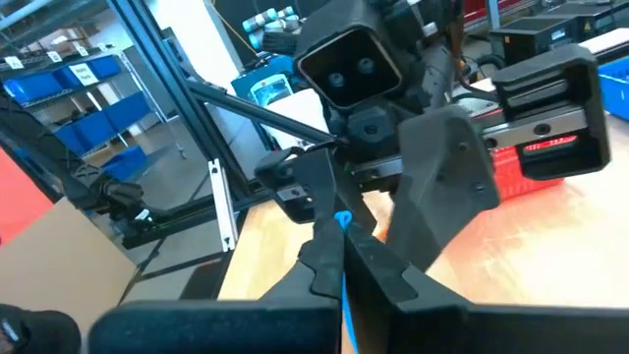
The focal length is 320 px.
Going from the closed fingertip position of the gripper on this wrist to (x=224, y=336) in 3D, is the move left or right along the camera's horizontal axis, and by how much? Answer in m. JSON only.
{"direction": "left", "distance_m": 0.021}

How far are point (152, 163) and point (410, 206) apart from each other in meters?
4.275

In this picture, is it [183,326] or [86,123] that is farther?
[86,123]

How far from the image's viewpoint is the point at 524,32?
184.2 cm

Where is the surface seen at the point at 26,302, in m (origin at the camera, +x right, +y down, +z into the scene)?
(-1.545, 0.658, 1.683)

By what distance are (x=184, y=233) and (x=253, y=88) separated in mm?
1292

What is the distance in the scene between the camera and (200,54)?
416.5 centimetres

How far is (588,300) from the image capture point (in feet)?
0.761

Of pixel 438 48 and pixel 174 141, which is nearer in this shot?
pixel 438 48

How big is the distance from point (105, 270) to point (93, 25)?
305.9 cm

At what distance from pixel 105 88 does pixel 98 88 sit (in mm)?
74

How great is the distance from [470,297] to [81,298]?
2.373 metres

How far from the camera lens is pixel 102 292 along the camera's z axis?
2.070 metres

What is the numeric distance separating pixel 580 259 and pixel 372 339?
279 millimetres

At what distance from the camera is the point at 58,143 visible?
47.7 centimetres

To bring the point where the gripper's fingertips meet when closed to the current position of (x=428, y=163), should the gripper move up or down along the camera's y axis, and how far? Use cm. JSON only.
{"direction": "up", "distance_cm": 2.5}

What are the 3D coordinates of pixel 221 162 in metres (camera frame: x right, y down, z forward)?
(-0.161, -0.026, 0.540)

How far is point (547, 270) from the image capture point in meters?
0.262

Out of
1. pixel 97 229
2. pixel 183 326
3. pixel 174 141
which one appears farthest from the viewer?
pixel 174 141

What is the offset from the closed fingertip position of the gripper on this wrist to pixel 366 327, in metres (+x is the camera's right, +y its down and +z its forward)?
(0.001, 0.018, -0.032)

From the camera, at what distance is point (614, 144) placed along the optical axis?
0.352 meters

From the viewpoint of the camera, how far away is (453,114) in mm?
132

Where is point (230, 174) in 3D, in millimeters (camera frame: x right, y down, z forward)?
(-148, -7, 551)

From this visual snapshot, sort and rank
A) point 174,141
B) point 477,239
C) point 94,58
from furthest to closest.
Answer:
point 174,141, point 94,58, point 477,239

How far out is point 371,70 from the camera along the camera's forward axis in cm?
16.4

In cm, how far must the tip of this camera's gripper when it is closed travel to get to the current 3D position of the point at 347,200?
6.3

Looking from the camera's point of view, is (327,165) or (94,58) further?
(94,58)
